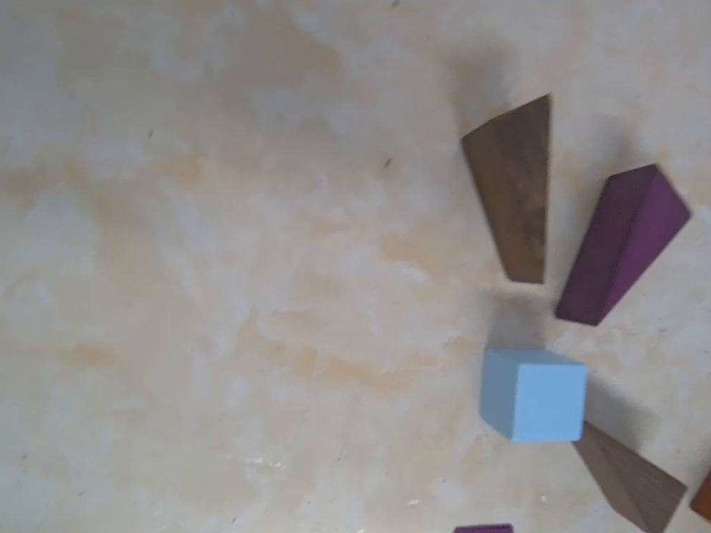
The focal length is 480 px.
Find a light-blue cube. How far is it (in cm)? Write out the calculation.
Position in the image: (533, 396)
Edges: (481, 394), (584, 397)
Span in the image = √((584 − 481)² + (397 − 394)²) = 103 px
Actual span ≈ 3.9 cm
Distance = focal length × actual span / span in the image = 480 × 3.9 / 103 = 18.2 cm
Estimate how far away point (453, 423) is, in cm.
20.9
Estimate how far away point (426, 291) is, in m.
0.199
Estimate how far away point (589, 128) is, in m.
0.207
